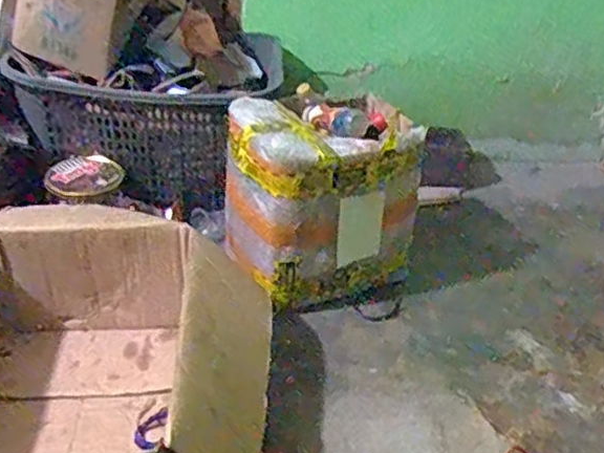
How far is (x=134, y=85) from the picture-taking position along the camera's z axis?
1437 mm

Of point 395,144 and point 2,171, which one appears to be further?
point 2,171

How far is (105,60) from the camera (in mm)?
1486

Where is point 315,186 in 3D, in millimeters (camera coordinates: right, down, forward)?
(24, -67, 1167)

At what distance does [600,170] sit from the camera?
1.91 m

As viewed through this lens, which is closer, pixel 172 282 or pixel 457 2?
pixel 172 282

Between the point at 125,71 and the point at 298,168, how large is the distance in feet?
1.57

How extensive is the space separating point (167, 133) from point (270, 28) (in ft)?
1.39

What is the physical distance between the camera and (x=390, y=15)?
175.6 cm

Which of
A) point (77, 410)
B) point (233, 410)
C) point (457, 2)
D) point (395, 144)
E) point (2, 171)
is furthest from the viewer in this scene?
point (457, 2)

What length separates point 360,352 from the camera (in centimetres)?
127.9

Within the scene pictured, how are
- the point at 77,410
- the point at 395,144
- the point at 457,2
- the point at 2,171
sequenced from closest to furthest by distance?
1. the point at 77,410
2. the point at 395,144
3. the point at 2,171
4. the point at 457,2

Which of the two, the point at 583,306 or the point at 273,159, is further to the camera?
the point at 583,306

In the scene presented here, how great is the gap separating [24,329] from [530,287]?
38.91 inches

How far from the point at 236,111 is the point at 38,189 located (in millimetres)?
432

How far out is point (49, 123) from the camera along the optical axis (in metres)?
1.34

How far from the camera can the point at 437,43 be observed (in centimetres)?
182.3

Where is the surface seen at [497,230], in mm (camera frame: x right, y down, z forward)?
(482, 9, 1658)

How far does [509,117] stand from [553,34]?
9.83 inches

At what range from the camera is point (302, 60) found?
67.30 inches

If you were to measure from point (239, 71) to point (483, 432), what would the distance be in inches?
38.08

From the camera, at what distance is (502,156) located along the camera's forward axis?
195.7 centimetres

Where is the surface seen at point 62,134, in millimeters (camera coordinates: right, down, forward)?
(-453, -173, 1368)
